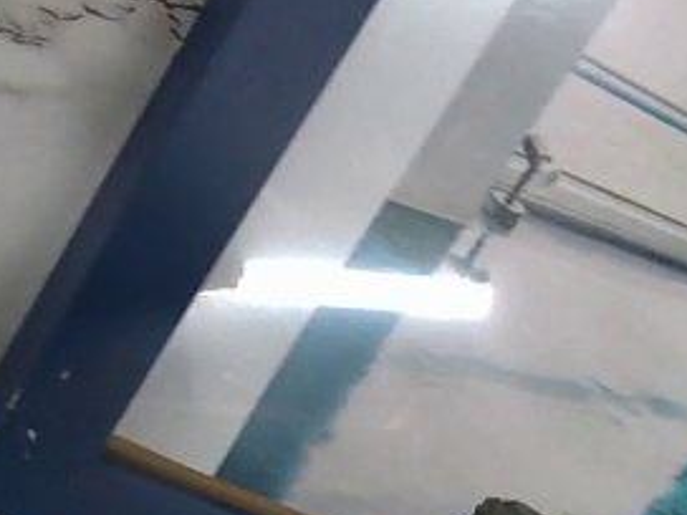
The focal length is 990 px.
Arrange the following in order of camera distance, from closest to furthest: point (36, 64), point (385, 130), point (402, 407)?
1. point (36, 64)
2. point (385, 130)
3. point (402, 407)

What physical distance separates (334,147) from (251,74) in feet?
0.091

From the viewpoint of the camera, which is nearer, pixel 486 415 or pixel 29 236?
pixel 29 236

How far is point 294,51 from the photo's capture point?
7.24 inches

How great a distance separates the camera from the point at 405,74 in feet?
0.668

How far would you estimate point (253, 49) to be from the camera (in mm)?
180

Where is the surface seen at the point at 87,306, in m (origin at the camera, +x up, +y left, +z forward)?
(-0.009, 0.048, 0.181)

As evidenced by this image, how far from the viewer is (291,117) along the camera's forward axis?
0.188 m

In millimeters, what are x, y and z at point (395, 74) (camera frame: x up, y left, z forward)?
(35, -10, 203)

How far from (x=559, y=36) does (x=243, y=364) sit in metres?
0.093

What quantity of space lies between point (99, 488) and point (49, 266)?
0.046m

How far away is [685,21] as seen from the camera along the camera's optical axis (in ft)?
0.742

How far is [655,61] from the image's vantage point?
0.744ft

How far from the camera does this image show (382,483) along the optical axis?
23.7 cm

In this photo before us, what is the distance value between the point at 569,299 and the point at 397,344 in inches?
1.76

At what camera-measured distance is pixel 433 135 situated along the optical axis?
0.691ft

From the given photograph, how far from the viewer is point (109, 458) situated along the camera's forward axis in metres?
0.195

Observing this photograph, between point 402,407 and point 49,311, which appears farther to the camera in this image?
point 402,407

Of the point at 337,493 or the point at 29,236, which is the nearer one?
the point at 29,236

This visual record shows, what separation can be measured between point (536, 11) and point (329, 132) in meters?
0.049

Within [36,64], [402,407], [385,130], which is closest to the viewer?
[36,64]

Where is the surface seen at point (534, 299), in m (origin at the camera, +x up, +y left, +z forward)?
(-0.010, -0.044, 0.236)

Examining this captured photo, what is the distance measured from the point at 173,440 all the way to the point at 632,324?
0.117m
